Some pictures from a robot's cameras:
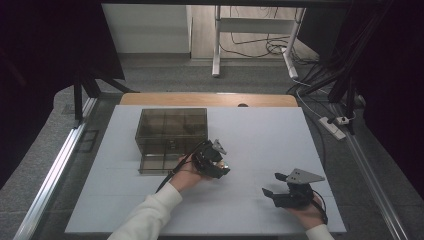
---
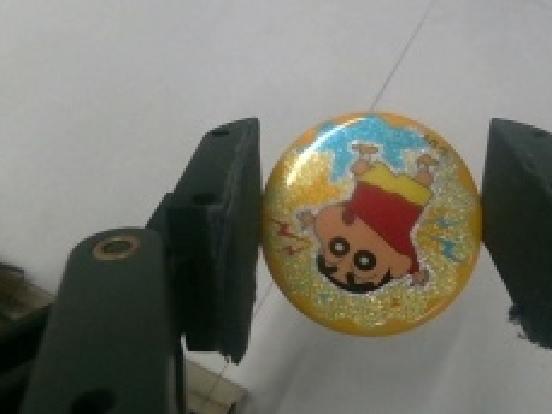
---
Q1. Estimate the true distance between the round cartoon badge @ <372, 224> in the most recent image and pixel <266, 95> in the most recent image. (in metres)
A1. 0.090

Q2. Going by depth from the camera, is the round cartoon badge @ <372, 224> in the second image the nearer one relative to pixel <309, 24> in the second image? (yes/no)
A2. yes

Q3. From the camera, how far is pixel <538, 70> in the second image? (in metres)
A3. 0.166

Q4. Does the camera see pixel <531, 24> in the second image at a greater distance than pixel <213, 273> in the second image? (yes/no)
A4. yes

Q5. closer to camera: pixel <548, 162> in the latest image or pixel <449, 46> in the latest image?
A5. pixel <548, 162> in the latest image

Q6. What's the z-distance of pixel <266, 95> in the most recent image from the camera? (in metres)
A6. 0.168

